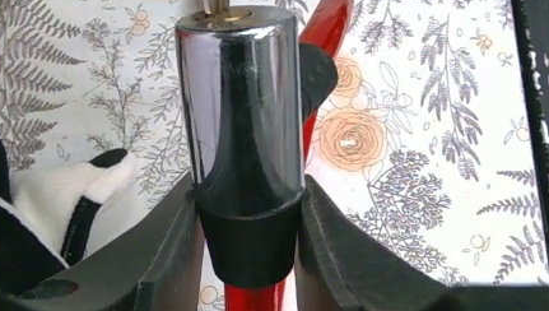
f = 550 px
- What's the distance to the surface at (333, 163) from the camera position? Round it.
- I'd say 33 centimetres.
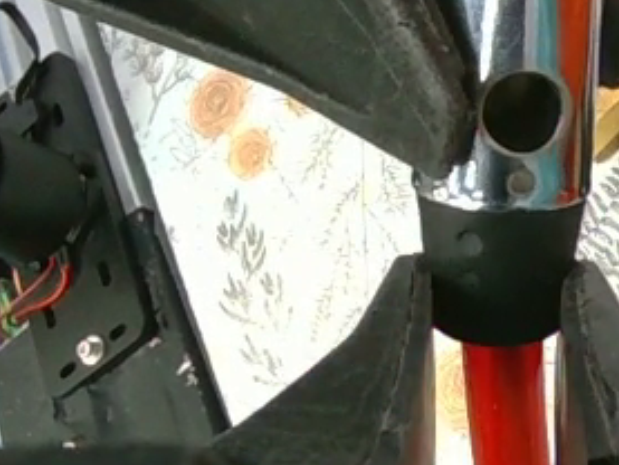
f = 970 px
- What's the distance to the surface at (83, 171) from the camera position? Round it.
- I'd say 56 centimetres.
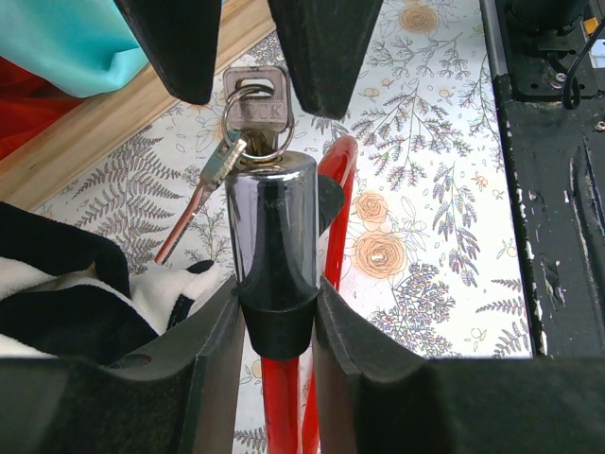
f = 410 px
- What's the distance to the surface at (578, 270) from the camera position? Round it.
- I'd say 32 centimetres.
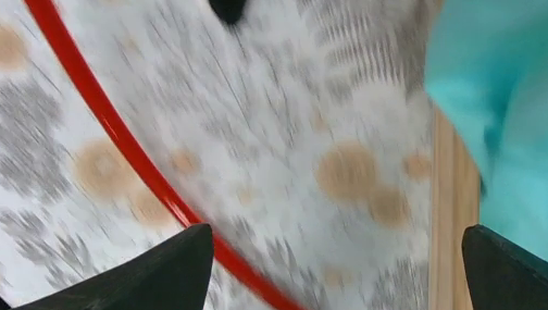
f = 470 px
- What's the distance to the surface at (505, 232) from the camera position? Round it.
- I'd say 34 centimetres.
